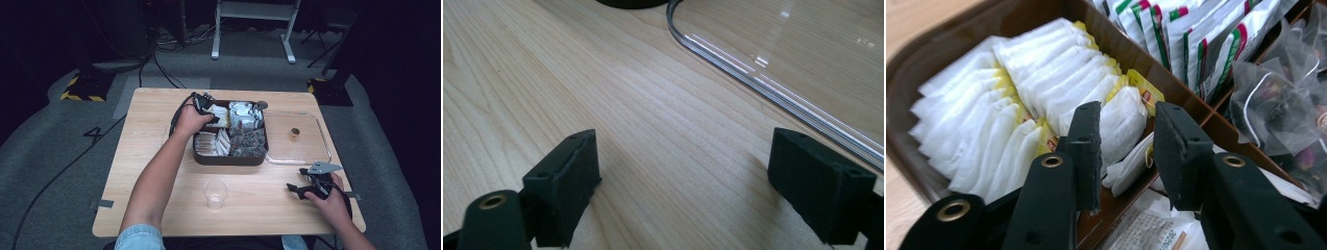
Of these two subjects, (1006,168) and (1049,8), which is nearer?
(1006,168)

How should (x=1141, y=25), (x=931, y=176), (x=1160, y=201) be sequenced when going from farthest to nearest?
(x=1141, y=25) → (x=1160, y=201) → (x=931, y=176)

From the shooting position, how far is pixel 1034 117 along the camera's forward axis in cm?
14.7

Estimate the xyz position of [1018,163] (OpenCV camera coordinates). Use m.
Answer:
(-0.046, 0.020, 0.130)

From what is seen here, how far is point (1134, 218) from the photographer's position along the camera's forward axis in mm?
126

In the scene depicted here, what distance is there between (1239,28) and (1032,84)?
0.118m

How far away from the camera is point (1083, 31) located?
165 millimetres

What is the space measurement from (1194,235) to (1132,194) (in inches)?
1.40

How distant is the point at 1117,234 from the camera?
122 millimetres

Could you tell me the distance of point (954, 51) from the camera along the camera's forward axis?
138mm

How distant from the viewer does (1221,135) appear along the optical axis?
13.5cm

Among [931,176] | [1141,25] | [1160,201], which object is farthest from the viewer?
[1141,25]

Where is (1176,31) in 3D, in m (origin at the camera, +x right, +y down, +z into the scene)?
(0.039, -0.053, 0.140)

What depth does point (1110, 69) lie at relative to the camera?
16.0 cm

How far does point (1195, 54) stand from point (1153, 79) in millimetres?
28

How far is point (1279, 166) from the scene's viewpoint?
12.5 cm

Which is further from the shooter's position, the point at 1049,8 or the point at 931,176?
the point at 1049,8

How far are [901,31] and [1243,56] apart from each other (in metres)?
0.249

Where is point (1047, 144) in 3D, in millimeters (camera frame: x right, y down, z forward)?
(-33, 11, 140)

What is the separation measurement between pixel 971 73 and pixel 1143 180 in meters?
0.113

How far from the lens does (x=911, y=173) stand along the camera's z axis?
102 millimetres

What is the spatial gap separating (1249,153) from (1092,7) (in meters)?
0.123
